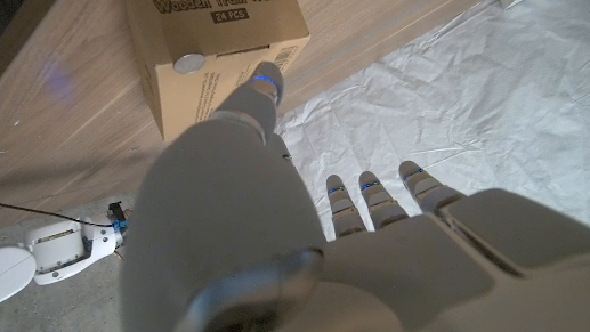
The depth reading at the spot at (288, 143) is 91.7 centimeters.
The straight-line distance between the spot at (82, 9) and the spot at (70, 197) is 71.0 centimeters.
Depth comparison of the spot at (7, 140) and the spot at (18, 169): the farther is the spot at (18, 169).
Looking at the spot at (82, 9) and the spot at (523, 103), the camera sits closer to the spot at (82, 9).
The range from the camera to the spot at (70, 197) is 69.4 centimeters.
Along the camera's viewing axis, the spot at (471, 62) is 69.0 centimeters out.
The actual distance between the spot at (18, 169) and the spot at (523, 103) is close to 106.5 centimeters.
